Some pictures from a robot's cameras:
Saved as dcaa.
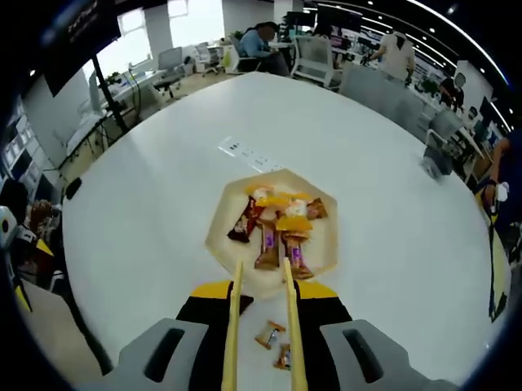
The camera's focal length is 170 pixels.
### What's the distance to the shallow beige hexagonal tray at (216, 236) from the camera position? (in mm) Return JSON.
{"value_mm": 263}

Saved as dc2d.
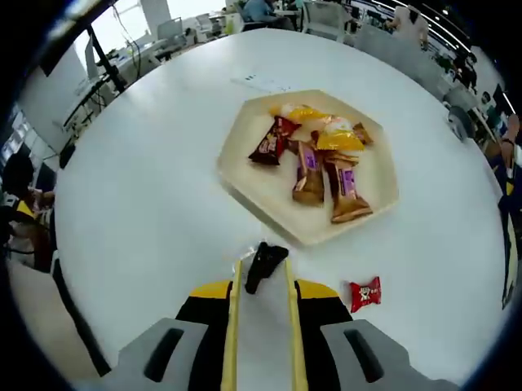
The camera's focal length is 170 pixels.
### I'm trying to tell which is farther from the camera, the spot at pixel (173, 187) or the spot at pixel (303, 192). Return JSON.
{"value": "spot at pixel (173, 187)"}

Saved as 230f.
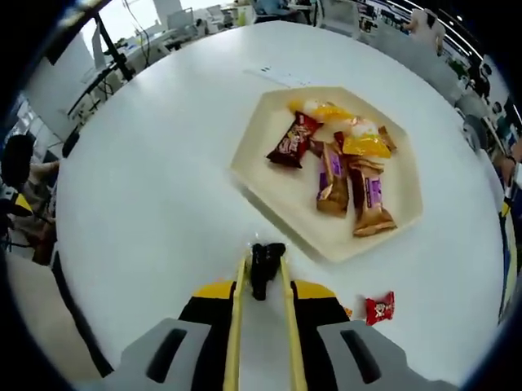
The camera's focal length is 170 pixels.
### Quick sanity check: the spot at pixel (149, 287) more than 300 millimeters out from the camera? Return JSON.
{"value": false}

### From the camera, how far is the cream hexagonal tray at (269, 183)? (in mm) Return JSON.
{"value_mm": 167}

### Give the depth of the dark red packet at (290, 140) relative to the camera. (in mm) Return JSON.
{"value_mm": 166}

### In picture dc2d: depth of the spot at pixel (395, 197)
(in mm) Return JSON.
{"value_mm": 142}

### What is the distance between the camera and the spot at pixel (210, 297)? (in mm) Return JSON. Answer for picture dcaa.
{"value_mm": 73}

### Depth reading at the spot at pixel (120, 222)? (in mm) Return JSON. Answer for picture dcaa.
{"value_mm": 284}

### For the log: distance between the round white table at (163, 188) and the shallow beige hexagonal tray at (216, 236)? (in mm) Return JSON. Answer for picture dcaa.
{"value_mm": 182}

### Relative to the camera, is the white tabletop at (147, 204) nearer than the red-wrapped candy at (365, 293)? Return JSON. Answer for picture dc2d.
{"value": false}

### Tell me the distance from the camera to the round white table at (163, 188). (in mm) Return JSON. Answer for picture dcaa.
{"value_mm": 333}

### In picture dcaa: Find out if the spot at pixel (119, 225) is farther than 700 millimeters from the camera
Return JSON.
{"value": false}

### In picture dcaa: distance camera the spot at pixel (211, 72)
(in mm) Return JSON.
{"value_mm": 3323}

